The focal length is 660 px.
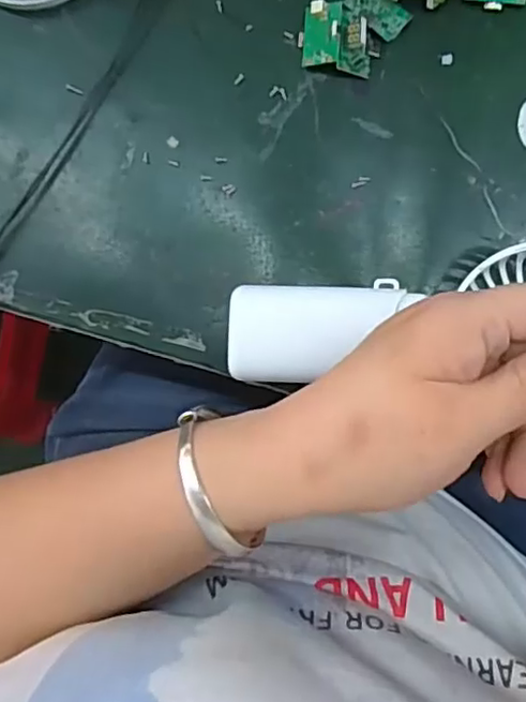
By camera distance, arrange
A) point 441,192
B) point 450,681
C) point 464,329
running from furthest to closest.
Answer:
point 441,192
point 450,681
point 464,329

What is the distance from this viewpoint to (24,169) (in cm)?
34.0

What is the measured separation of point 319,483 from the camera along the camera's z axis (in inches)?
8.91

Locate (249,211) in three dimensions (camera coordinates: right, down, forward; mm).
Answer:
(-7, -71, 331)

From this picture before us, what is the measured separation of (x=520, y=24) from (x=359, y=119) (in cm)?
9.3

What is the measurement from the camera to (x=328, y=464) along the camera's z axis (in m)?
0.225

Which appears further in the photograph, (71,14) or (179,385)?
(179,385)

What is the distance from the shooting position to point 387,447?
0.217m

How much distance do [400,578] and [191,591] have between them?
10.2 cm

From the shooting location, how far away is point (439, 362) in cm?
22.1

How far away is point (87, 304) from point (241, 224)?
88 millimetres

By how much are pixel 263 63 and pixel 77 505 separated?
0.228 metres

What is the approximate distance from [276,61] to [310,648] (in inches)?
10.66

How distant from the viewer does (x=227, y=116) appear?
13.08 inches

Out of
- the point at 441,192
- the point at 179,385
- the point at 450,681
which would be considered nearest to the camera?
the point at 450,681

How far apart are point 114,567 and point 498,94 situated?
284 millimetres

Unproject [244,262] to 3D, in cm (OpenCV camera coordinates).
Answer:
(-0.9, -4.6, 33.1)

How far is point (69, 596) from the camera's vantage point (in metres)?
0.278

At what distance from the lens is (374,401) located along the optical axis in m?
0.219

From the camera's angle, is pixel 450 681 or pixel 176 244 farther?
pixel 176 244

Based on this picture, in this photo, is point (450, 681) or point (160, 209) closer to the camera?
point (450, 681)

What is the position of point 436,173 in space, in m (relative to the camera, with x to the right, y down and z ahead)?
(0.087, -0.089, 0.319)

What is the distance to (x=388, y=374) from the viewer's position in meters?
0.220
